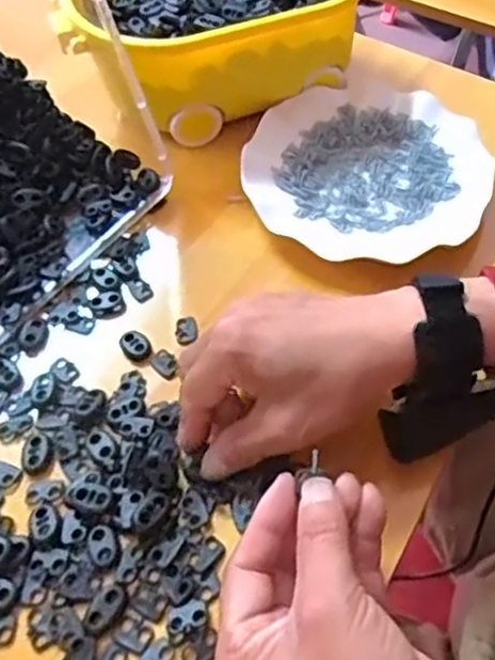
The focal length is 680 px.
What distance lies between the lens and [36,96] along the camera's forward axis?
1.632 feet

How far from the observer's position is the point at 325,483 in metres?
0.340

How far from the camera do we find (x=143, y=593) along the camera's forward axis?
38.1 centimetres

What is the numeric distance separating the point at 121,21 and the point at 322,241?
241 mm

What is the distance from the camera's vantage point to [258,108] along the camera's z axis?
545 millimetres

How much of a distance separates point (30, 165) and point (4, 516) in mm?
227

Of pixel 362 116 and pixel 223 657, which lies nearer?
pixel 223 657

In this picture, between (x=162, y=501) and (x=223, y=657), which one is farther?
(x=162, y=501)

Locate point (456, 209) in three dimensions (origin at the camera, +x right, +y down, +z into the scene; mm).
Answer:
(150, -85, 471)

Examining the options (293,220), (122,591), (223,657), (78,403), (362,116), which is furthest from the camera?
(362,116)

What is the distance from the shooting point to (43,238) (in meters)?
0.487

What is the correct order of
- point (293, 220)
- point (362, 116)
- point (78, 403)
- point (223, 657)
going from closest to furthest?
point (223, 657) → point (78, 403) → point (293, 220) → point (362, 116)

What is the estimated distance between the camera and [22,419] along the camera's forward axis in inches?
17.18

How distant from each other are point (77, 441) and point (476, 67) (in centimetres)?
100.2

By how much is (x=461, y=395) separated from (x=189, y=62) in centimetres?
29.5

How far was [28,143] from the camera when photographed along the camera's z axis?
1.634 feet

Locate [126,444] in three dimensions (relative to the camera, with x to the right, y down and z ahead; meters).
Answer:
(-0.062, 0.057, 0.415)

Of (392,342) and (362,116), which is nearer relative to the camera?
(392,342)

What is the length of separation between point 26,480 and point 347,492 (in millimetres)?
179

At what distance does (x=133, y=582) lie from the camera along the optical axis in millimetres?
383

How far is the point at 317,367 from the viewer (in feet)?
1.140

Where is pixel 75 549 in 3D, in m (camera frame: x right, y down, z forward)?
(-0.080, 0.101, 0.392)

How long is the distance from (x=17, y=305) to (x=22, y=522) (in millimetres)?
130
